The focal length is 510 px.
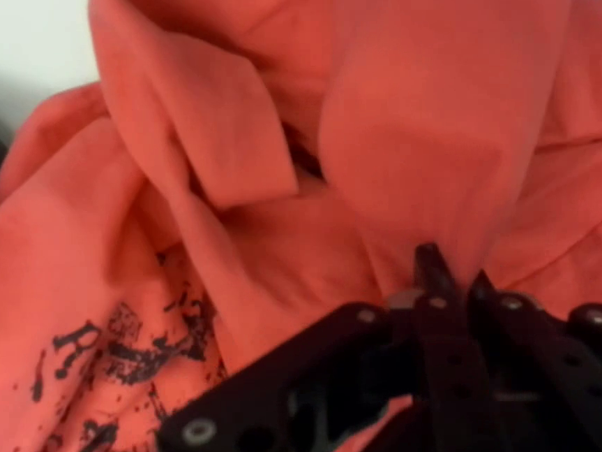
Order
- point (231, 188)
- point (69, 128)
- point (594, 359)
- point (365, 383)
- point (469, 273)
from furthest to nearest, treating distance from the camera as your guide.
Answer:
point (69, 128), point (231, 188), point (469, 273), point (365, 383), point (594, 359)

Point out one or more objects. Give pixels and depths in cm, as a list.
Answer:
- shirt (260, 237): 19.4 cm

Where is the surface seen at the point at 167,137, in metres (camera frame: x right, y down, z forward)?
(-0.046, -0.030, 0.181)

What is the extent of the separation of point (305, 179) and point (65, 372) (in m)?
0.112

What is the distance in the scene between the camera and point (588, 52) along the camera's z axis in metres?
0.177

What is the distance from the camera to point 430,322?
117 mm

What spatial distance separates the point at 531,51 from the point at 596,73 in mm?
53

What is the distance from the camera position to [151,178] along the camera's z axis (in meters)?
0.186

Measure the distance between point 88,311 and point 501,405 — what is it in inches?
5.92

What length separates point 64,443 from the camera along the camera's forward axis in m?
0.212

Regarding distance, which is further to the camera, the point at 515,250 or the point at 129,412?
the point at 129,412

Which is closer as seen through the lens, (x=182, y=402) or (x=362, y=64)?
(x=362, y=64)

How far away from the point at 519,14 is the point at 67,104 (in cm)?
16.9

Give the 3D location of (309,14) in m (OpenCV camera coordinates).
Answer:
(0.003, -0.076, 0.184)

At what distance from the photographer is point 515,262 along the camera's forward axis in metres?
0.188

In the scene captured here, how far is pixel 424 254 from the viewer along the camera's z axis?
0.513 feet

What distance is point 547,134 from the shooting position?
18.4 cm

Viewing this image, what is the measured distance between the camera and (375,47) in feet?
0.511
